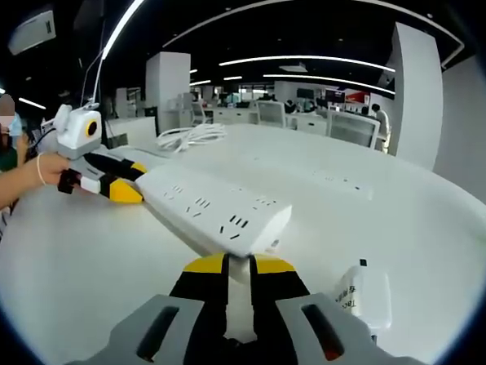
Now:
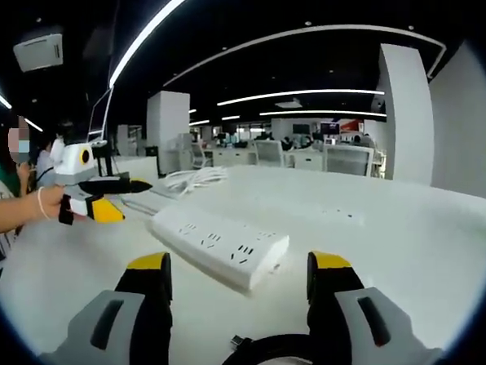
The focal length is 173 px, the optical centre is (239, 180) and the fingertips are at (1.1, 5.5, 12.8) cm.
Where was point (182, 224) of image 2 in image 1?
[168, 186]
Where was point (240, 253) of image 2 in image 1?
[231, 226]
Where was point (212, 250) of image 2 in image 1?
[198, 219]
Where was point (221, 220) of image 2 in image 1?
[214, 183]
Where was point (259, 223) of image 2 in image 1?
[257, 186]
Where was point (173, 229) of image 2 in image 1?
[158, 192]
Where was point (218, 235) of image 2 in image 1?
[208, 201]
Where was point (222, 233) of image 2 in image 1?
[212, 198]
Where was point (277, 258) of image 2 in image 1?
[276, 233]
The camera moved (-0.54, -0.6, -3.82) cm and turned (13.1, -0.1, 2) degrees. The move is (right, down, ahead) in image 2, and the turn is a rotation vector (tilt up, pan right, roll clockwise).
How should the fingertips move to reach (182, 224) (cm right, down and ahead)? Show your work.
Same point in image 1: (168, 186)
Lens distortion: small
Without the rotation = (168, 186) rotated by (-13.1, 0.1, -2) degrees = (167, 229)
Shift in x = 167 - 182 = -15 px
Pixels from centre = 167 - 239 = -72 px
Depth = (focal length * move right - pixels from centre * move ahead) / shift = (173 * (-0.54) - (-72) * (-3.82)) / (-15) = (-93.42 - 275.04) / (-15) = -368.46 / (-15) = 24.6 cm
Right of the camera ≈ -8.6 cm
Down from the camera ≈ 6.5 cm
Offset = (right, down, depth) - fingertips = (-8.6, 6.5, 24.6) - (1.1, 5.5, 12.8) = (-9.7, 1.0, 11.8) cm
Between the fingers? no
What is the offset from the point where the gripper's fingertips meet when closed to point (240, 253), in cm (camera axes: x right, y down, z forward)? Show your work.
Same point in image 1: (231, 226)
Lens distortion: too large to triangulate
Depth ≈ 17.0 cm
Right of the camera ≈ 0.1 cm
Down from the camera ≈ 7.6 cm
Offset = (right, down, depth) - fingertips = (0.1, 7.6, 17.0) - (1.1, 5.5, 12.8) = (-1.0, 2.1, 4.2) cm
Between the fingers? no
